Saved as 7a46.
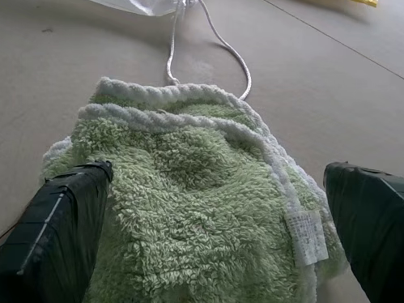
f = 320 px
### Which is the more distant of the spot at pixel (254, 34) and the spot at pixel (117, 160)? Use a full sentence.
Of the spot at pixel (254, 34) and the spot at pixel (117, 160), the camera is farther from the spot at pixel (254, 34).

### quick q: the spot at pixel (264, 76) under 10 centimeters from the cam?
Nope

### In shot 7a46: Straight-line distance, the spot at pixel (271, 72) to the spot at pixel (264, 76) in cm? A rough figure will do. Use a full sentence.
The straight-line distance between the spot at pixel (271, 72) and the spot at pixel (264, 76) is 1 centimeter.

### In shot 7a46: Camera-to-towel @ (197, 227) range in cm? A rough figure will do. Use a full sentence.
From the lens, the towel @ (197, 227) is about 11 centimeters away.

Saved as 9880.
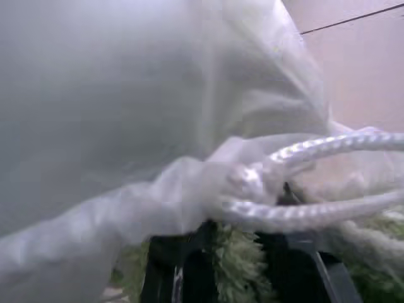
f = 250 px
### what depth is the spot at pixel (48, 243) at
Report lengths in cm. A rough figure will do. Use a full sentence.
The spot at pixel (48, 243) is at a depth of 11 centimeters.

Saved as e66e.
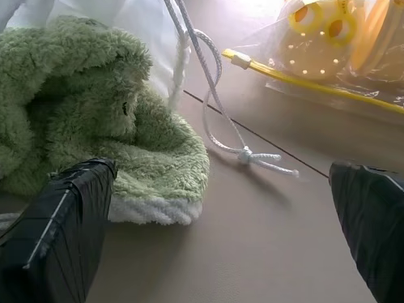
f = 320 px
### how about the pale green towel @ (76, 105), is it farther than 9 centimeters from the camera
Yep

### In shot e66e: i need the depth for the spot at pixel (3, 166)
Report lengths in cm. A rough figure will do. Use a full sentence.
The estimated depth of the spot at pixel (3, 166) from the camera is 12 centimeters.

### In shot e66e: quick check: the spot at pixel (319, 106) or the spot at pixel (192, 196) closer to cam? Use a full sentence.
Depth-wise, of the spot at pixel (319, 106) and the spot at pixel (192, 196), the nearer is the spot at pixel (192, 196).

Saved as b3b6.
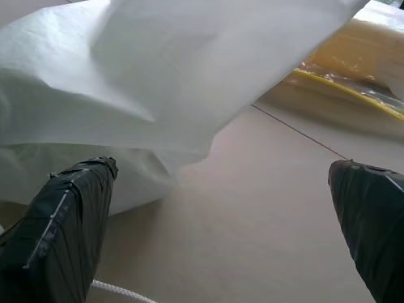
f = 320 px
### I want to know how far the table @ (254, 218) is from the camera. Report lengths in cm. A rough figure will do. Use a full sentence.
Relative to the camera, the table @ (254, 218) sits at a depth of 18 centimeters.

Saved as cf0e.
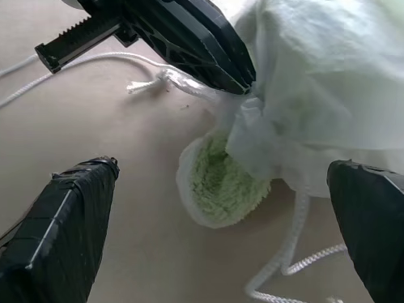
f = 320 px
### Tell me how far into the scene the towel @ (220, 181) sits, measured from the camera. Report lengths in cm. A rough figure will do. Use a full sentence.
The towel @ (220, 181) is at a depth of 14 centimeters.

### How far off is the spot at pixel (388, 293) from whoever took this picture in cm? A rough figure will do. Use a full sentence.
Seen from the camera, the spot at pixel (388, 293) lies at a depth of 7 centimeters.

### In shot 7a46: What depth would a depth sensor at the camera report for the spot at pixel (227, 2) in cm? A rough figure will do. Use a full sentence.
By my estimate, the spot at pixel (227, 2) is 28 centimeters from the camera.

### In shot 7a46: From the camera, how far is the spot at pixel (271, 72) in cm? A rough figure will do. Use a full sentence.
The range from the camera to the spot at pixel (271, 72) is 24 centimeters.

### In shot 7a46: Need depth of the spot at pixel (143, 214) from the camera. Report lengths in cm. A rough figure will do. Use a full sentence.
The spot at pixel (143, 214) is at a depth of 11 centimeters.

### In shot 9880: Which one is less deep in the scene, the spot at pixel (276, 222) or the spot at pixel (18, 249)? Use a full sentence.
Comparing the spot at pixel (276, 222) with the spot at pixel (18, 249), the nearer to the camera is the spot at pixel (276, 222).

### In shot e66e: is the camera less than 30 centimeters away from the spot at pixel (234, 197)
Yep

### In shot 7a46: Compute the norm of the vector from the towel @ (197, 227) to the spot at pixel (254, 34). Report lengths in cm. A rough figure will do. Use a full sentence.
The estimated distance from the spot at pixel (254, 34) to the towel @ (197, 227) is 20 centimeters.

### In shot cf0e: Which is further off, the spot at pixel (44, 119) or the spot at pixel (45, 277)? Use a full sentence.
Comparing how far the spot at pixel (44, 119) and the spot at pixel (45, 277) are from the camera, the farther is the spot at pixel (44, 119).

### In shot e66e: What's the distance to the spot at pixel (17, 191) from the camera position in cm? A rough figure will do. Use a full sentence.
The distance from the camera to the spot at pixel (17, 191) is 14 centimeters.

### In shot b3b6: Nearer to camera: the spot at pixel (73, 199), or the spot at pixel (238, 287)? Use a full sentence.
The spot at pixel (73, 199) and the spot at pixel (238, 287) differ in depth, and the closer of them is the spot at pixel (73, 199).

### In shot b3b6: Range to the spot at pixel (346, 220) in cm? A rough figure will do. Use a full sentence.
The spot at pixel (346, 220) sits 9 centimeters from the camera.

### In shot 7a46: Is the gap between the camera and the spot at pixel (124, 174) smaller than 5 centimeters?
Nope

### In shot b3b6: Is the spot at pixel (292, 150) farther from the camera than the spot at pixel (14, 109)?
Yep

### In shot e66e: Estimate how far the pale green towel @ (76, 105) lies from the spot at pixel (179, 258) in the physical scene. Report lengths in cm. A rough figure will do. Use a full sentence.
The segment joining the spot at pixel (179, 258) and the pale green towel @ (76, 105) has a length of 8 centimeters.

